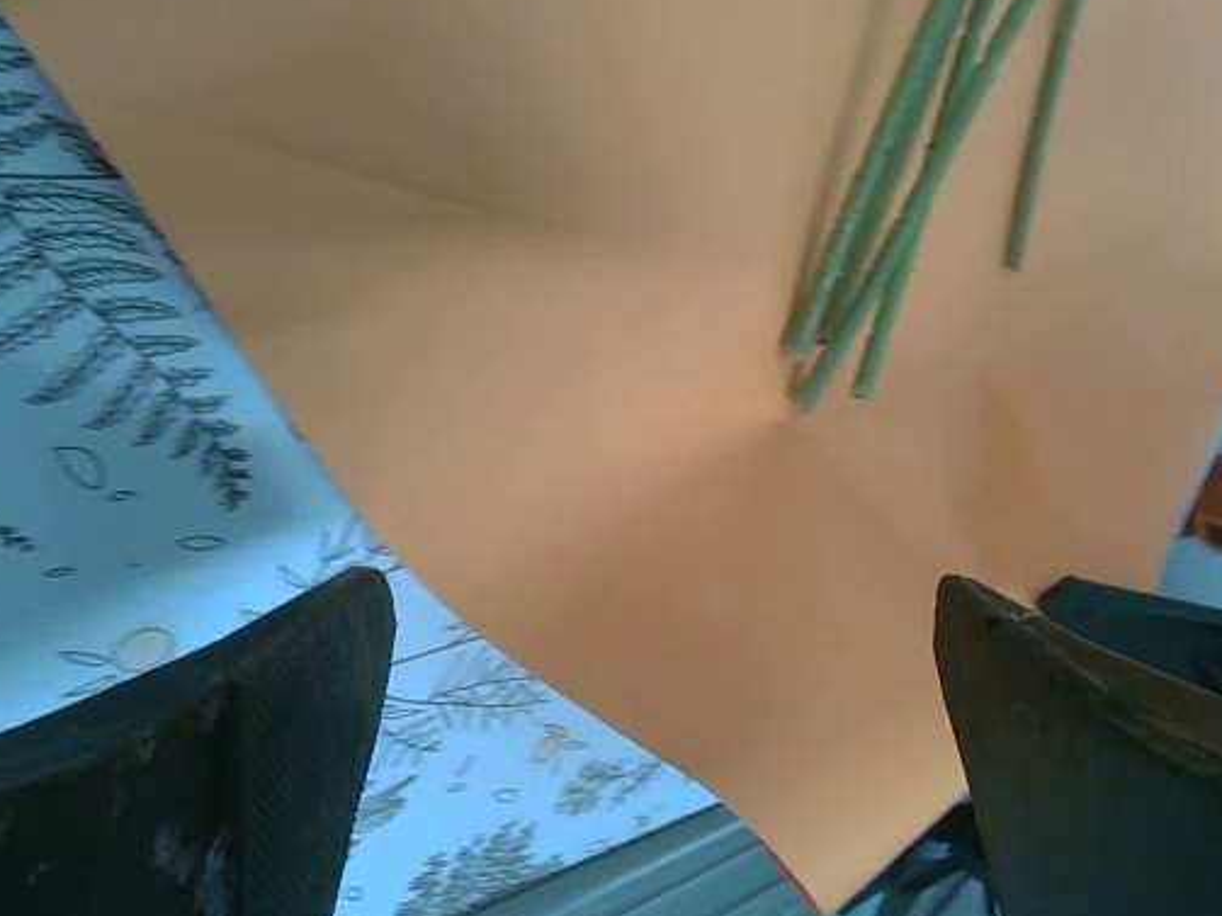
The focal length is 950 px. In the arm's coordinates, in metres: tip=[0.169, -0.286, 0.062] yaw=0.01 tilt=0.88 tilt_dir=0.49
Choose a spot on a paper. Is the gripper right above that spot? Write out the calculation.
Paper: pixel (516, 249)
Spot straight below the gripper: (466, 479)
Error right in the image ~ 0.014 m
Error up in the image ~ 0.042 m
Image right, in the arm's axes = (cos(yaw), sin(yaw)) = (cos(0.01), sin(0.01)) = (1.000, 0.010)
Image up, in the arm's axes = (-sin(yaw), cos(yaw)) = (-0.010, 1.000)
Move = error right * image right + error up * image up = 0.014 * (1.000, 0.010) + 0.042 * (-0.010, 1.000) = (0.014, 0.042) m
Target = tip + move = (0.169, -0.286) + (0.014, 0.042) = (0.183, -0.244) m
Length of the move = sqrt(0.014**2 + 0.042**2) = 0.044 m
Lined up (within 0.02 m)? 0.044 >= 0.02, so no
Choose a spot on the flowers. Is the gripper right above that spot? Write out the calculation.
Flowers: pixel (926, 176)
Spot straight below the gripper: (466, 479)
Error right in the image ~ 0.138 m
Error up in the image ~ 0.037 m
Image right, in the arm's axes = (cos(yaw), sin(yaw)) = (cos(0.01), sin(0.01)) = (1.000, 0.010)
Image up, in the arm's axes = (-sin(yaw), cos(yaw)) = (-0.010, 1.000)
Move = error right * image right + error up * image up = 0.138 * (1.000, 0.010) + 0.037 * (-0.010, 1.000) = (0.138, 0.038) m
Target = tip + move = (0.169, -0.286) + (0.138, 0.038) = (0.307, -0.248) m
Length of the move = sqrt(0.138**2 + 0.038**2) = 0.143 m
Lined up (within 0.02 m)? 0.143 >= 0.02, so no
